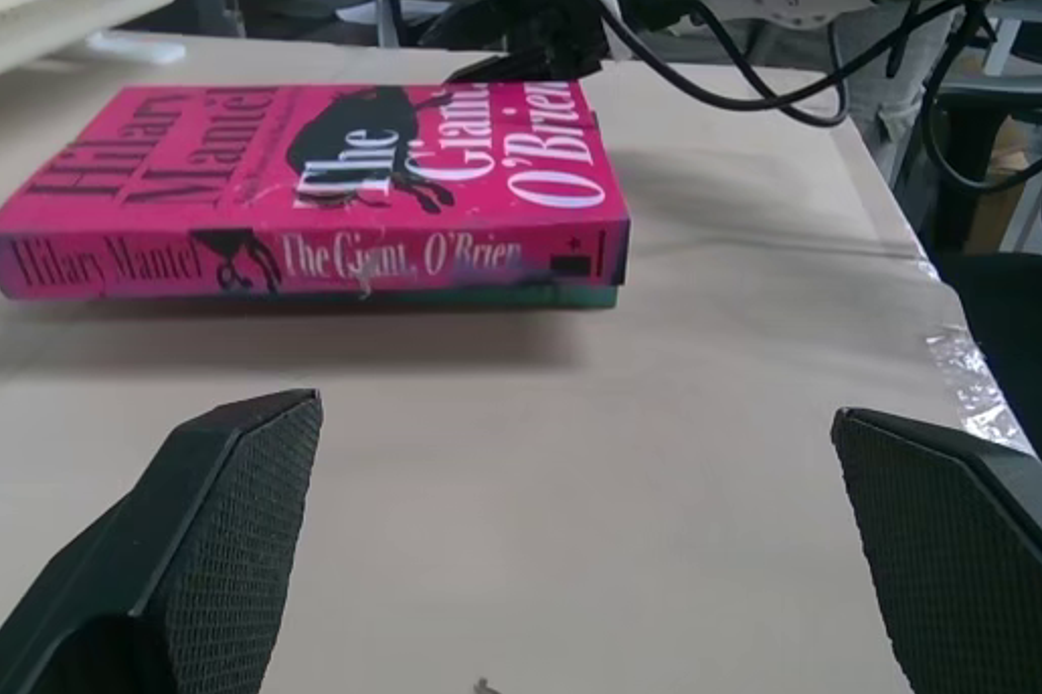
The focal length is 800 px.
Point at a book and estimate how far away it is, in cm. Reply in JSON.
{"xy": [446, 189], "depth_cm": 29.4}
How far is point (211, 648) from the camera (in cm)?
6.8
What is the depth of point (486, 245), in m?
0.28
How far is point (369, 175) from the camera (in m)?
0.30
